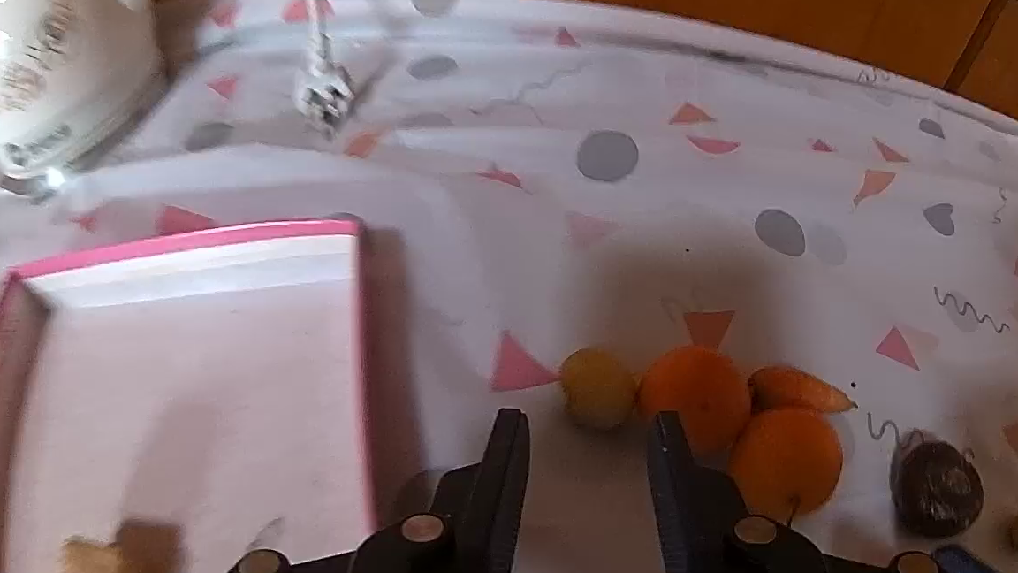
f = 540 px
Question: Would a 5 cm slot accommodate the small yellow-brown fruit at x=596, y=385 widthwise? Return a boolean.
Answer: True

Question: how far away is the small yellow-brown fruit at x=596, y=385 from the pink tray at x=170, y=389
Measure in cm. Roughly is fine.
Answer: About 16 cm.

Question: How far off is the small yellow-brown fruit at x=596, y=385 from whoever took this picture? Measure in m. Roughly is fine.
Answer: About 0.18 m.

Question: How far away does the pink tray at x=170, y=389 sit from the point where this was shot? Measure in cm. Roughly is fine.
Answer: About 16 cm.

